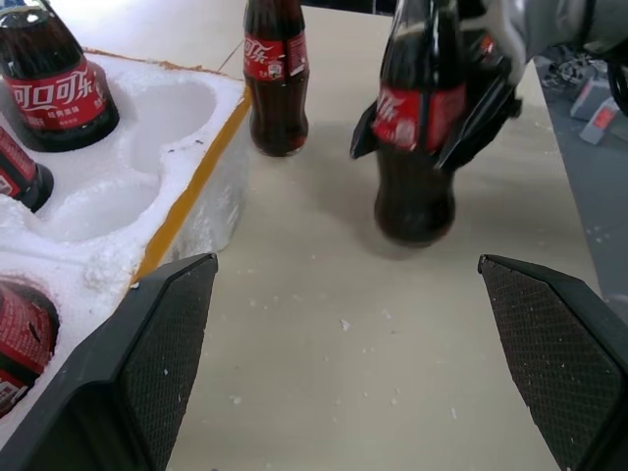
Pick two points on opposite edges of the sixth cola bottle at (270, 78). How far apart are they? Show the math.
True span ≈ 5.1 cm
Edge pixels: (245, 78), (308, 78)
Span in the image = 308 - 245 = 63 px
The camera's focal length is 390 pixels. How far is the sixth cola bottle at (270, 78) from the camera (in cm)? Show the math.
Distance from the camera = focal length * true span / span in the image = 390 * 5.1 / 63 = 31.6 cm
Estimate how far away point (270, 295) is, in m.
0.27
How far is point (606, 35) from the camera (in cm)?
24.6
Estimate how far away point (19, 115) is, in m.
0.24
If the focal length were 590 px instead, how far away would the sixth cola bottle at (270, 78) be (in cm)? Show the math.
Distance from the camera = focal length * true span / span in the image = 590 * 5.1 / 63 = 47.8 cm
